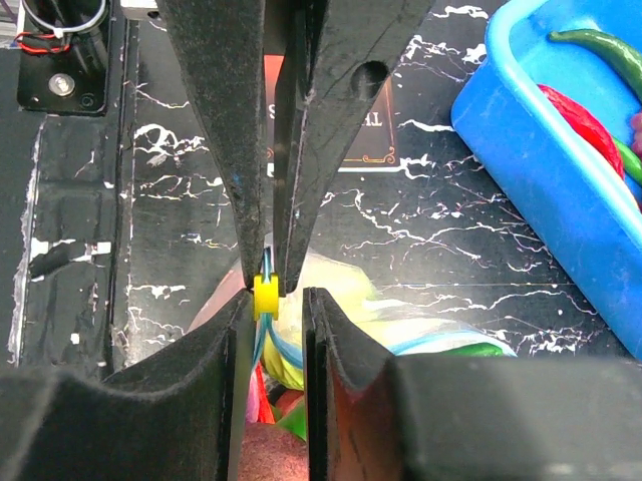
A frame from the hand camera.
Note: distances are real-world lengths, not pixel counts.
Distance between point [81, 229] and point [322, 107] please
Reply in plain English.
Straight line: 32.0 centimetres.

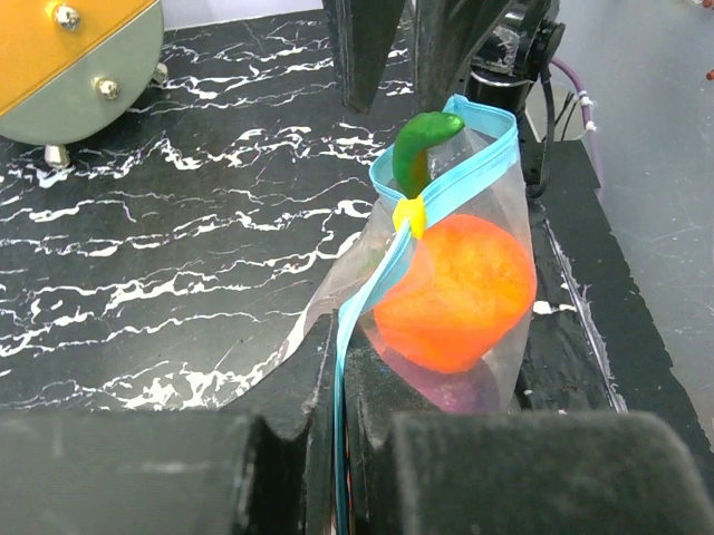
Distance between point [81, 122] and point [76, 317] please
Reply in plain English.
Straight line: 20.9 centimetres.

